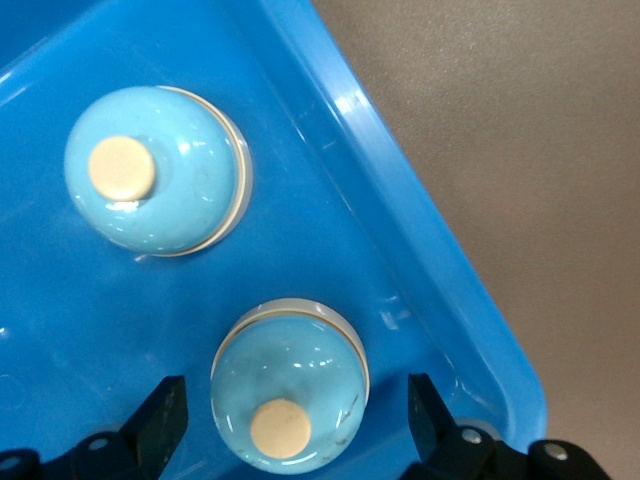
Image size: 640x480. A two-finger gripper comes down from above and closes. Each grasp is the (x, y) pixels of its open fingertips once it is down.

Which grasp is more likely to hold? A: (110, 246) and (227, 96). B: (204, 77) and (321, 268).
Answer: A

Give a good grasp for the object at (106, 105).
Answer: [[161, 280], [181, 64]]

